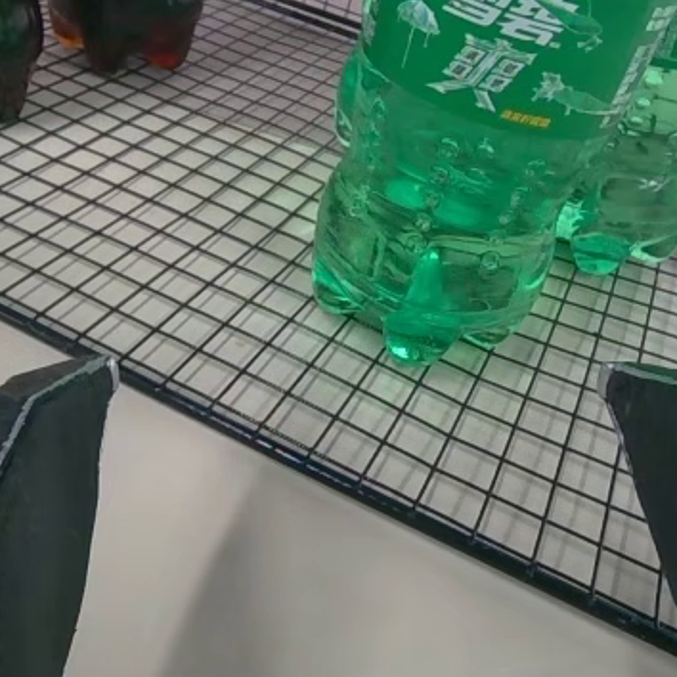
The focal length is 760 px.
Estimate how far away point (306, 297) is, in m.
0.22
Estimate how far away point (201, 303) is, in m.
0.21
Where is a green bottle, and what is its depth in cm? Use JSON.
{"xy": [511, 71], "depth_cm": 15.0}
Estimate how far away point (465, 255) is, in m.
0.19
